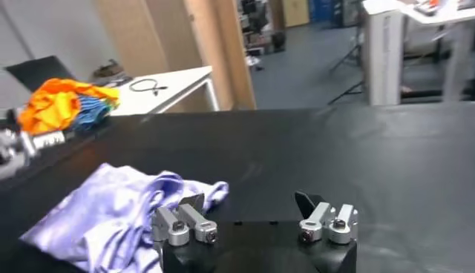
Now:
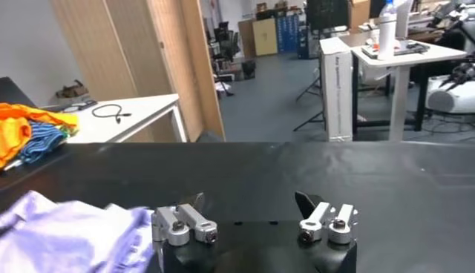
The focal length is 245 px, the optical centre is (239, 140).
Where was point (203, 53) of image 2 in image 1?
[233, 24]
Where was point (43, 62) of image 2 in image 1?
[81, 43]
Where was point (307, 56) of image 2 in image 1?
[342, 24]
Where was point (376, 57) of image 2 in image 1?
[433, 14]
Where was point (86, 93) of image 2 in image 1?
[121, 72]
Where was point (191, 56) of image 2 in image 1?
[221, 28]
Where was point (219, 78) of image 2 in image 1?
[248, 52]
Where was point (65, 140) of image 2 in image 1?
[109, 113]
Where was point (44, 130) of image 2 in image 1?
[90, 103]
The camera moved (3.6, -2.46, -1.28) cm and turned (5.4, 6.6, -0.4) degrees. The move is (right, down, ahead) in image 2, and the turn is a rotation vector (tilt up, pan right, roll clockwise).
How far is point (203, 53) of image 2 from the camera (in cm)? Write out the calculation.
Match in image 1: (233, 24)
Lens distortion: small
Without the rotation = (233, 24) rotated by (-5.4, -6.6, 0.4) degrees = (206, 50)
Disparity in x = 206 - 203 = 3 px, too small to triangulate
Depth by eye: about 214.8 cm
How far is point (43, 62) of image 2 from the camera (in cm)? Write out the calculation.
Match in image 1: (81, 43)
Lens distortion: small
Without the rotation = (81, 43) rotated by (-5.4, -6.6, 0.4) degrees = (45, 61)
Disparity in x = 45 - 43 = 2 px, too small to triangulate
Depth by eye: about 331.9 cm
